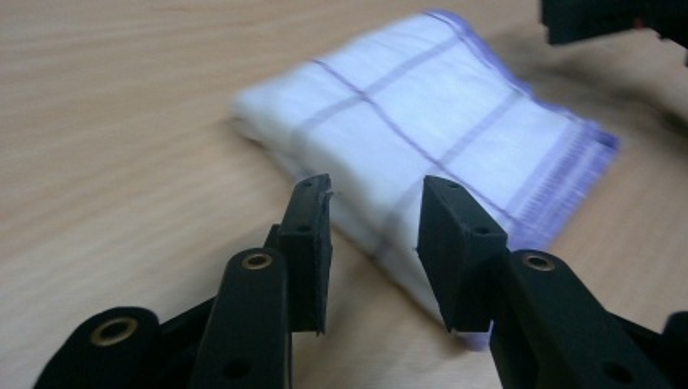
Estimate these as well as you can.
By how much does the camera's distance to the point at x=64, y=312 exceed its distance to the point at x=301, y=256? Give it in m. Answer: 0.030
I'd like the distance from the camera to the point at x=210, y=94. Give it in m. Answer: 0.169
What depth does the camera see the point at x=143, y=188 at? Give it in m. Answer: 0.133
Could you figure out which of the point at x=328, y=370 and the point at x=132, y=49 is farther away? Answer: point at x=132, y=49
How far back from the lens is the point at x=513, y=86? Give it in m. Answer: 0.186
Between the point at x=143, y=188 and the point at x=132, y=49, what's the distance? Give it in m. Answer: 0.089
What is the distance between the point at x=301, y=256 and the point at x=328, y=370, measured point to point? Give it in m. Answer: 0.054
